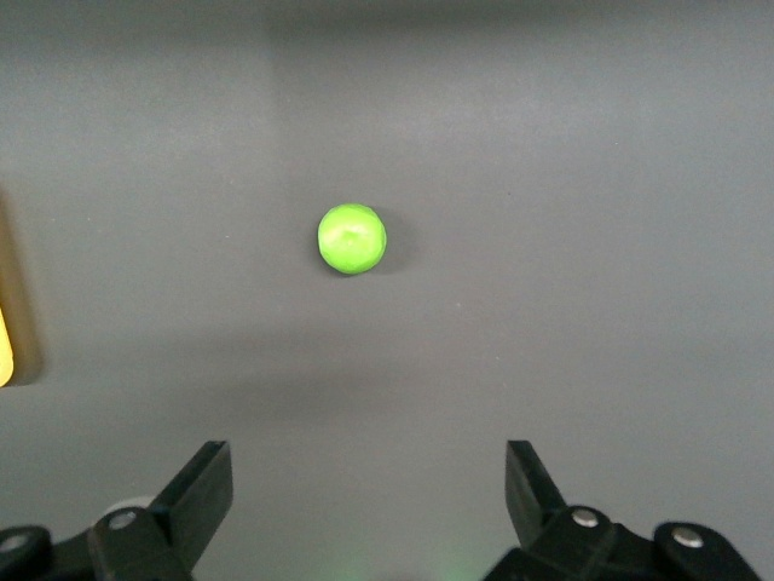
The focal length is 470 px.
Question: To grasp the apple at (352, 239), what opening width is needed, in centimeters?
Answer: Close to 7.3 cm.

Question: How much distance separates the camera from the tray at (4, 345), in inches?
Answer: That's 22.2 in.

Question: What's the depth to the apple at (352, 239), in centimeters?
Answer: Looks like 49.0 cm.

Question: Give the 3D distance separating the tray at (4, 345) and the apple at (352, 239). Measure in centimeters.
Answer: Roughly 45.3 cm.

